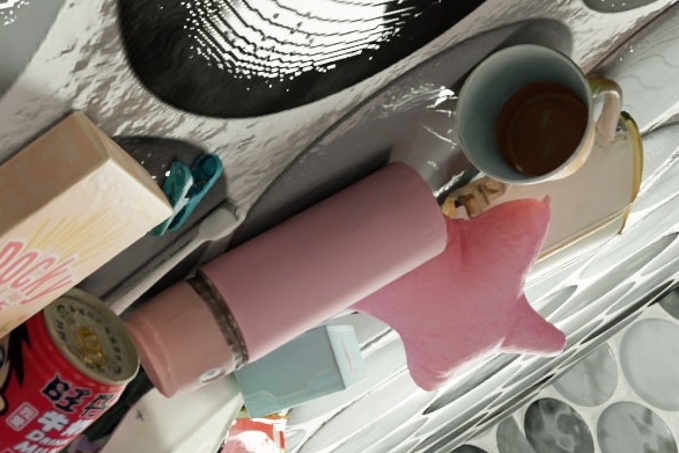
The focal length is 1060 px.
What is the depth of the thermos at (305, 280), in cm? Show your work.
Opposite edges: (139, 360), (435, 197)
Physical span across the line of sight ≈ 20.8 cm
Span in the image = √((435 − 139)² + (360 − 197)²) = 338 px
Distance from the camera = focal length × physical span / span in the image = 1060 × 20.8 / 338 = 65.2 cm
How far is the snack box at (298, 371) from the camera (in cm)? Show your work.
Opposite edges: (240, 391), (360, 348)
Physical span across the line of sight ≈ 9.9 cm
Span in the image = √((360 − 240)² + (391 − 348)²) = 127 px
Distance from the camera = focal length × physical span / span in the image = 1060 × 9.9 / 127 = 82.6 cm
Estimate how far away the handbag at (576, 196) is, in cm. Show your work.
Opposite edges: (449, 216), (611, 80)
Physical span across the line of sight ≈ 16.1 cm
Span in the image = √((611 − 449)² + (216 − 80)²) = 212 px
Distance from the camera = focal length × physical span / span in the image = 1060 × 16.1 / 212 = 80.5 cm
